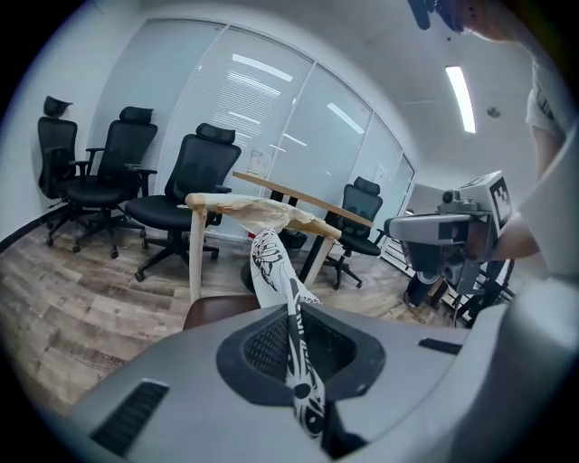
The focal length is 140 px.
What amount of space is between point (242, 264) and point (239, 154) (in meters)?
0.965

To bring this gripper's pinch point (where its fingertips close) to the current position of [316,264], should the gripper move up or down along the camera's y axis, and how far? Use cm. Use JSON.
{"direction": "down", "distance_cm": 4.5}

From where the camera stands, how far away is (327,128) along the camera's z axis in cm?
133.1

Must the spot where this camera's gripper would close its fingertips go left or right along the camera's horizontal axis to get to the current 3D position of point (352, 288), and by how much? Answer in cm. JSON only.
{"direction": "right", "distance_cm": 66.6}

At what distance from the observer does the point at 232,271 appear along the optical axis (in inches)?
40.76

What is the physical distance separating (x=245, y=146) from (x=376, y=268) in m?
2.716

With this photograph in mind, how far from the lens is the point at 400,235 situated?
5.21 inches

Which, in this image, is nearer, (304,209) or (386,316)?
(386,316)

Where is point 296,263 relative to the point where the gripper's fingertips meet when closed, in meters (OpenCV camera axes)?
(0.052, 0.292, 1.408)

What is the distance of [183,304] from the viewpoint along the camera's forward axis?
59.6 centimetres

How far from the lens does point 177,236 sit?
29.29 inches

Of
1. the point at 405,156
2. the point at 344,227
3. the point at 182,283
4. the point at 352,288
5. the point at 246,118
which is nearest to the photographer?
the point at 182,283

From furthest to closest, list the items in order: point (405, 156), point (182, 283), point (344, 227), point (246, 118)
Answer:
1. point (405, 156)
2. point (344, 227)
3. point (246, 118)
4. point (182, 283)

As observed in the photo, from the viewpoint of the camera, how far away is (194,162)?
878 millimetres

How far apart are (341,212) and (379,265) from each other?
2.586 meters

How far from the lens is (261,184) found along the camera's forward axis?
1.642ft

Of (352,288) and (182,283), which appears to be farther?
(352,288)

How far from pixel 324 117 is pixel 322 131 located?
0.598ft

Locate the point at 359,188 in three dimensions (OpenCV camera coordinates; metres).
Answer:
(0.837, -0.547, 1.518)

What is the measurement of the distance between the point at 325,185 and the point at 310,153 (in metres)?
0.438

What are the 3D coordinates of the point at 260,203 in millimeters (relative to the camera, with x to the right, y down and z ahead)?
(-72, -71, 309)

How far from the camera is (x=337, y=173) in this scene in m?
1.622

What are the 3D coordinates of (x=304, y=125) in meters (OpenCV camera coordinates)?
(0.144, -1.163, 1.236)

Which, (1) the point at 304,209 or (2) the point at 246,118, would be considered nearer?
(2) the point at 246,118

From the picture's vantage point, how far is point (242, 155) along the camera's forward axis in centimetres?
118.1

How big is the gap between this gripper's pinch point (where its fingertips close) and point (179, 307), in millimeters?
847

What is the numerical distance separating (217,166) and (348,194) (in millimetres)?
1407
